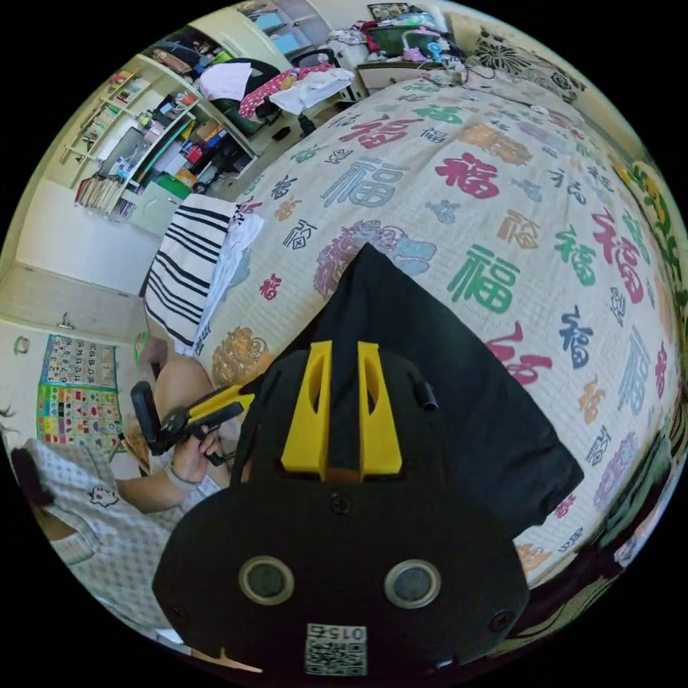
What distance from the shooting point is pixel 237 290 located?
15.09 inches

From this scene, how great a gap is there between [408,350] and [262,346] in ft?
0.789

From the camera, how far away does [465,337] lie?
0.221m

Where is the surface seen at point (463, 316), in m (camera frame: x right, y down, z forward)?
(0.160, -0.044, 0.226)

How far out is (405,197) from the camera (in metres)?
0.274

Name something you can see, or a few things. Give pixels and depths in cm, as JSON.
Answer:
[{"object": "shirt", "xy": [459, 401], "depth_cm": 21.6}, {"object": "striped cloth", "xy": [183, 279], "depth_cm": 35.9}]

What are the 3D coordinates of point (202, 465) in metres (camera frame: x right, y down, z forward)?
(-0.262, 0.221, 0.293)

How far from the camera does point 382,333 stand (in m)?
0.260

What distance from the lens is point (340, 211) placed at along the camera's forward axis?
0.321m

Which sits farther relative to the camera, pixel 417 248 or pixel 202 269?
pixel 202 269

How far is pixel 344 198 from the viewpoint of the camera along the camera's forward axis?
1.058 feet

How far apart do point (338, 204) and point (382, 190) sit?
0.087 meters

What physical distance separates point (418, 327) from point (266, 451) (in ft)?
0.755

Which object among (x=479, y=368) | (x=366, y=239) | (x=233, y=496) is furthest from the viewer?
(x=366, y=239)

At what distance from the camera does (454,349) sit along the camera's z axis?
22.5 cm

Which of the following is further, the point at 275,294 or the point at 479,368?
the point at 275,294

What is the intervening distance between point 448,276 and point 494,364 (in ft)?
0.425

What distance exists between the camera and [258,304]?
0.354 meters
